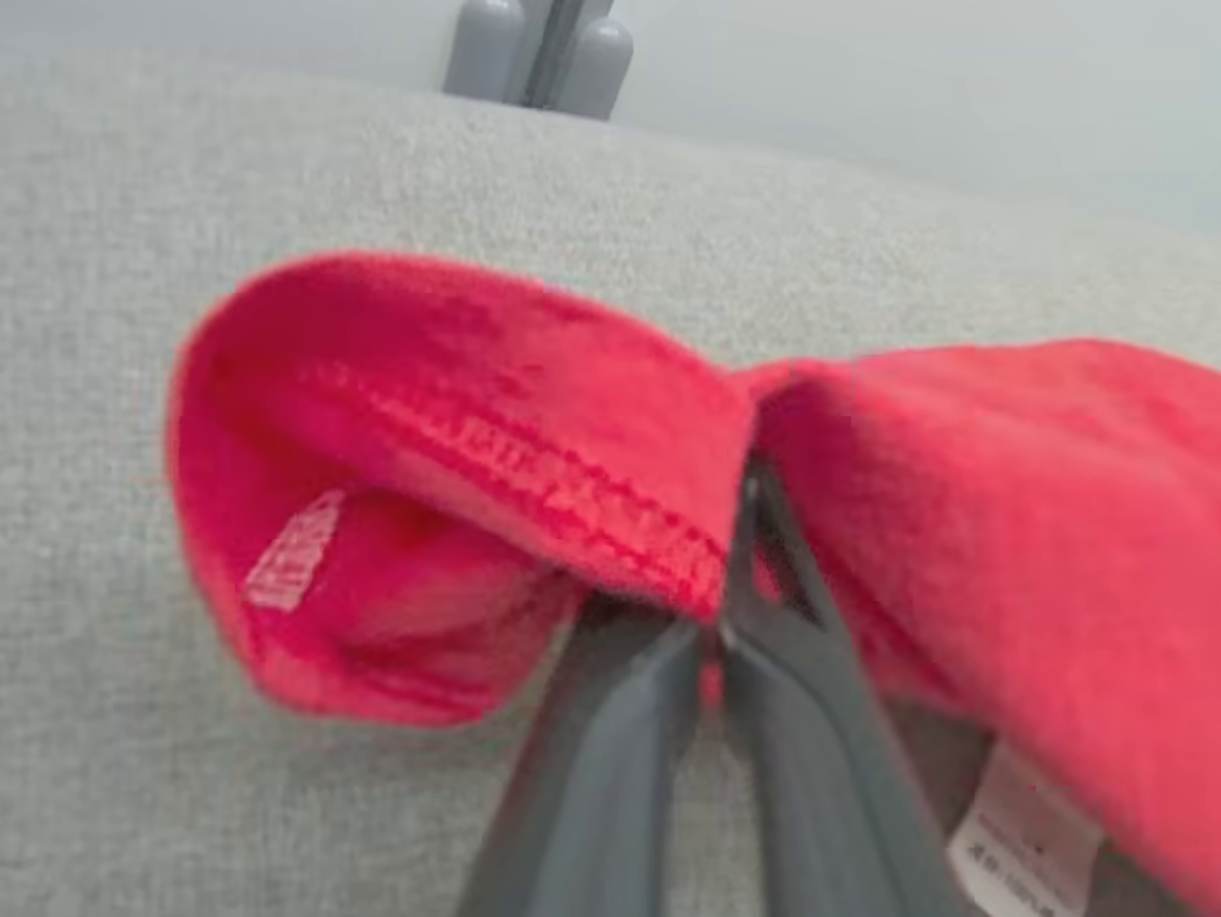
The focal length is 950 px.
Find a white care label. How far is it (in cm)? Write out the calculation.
Pixel: (1023, 844)
Opposite edges: (970, 805), (1086, 910)
Apparent size = √((1086 - 970)² + (910 - 805)²) = 156 px
Physical size ≈ 2.6 cm
Depth = focal length × physical size / apparent size = 950 × 2.6 / 156 = 15.8 cm
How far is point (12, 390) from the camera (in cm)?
15.5
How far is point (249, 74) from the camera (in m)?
0.253
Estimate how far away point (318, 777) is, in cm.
13.1
